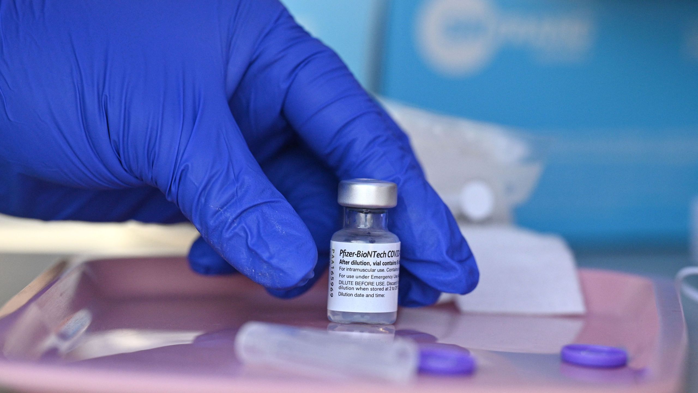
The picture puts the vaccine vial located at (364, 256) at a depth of 20.9 cm.
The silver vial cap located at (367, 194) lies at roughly 20.8 cm from the camera.
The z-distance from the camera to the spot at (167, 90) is 21.9 cm.
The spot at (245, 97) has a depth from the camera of 24.5 cm.
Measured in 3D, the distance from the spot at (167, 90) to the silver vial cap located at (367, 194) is 5.5 cm.
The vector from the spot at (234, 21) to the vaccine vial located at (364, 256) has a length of 7.2 cm.
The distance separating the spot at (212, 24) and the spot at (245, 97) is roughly 2.3 cm.
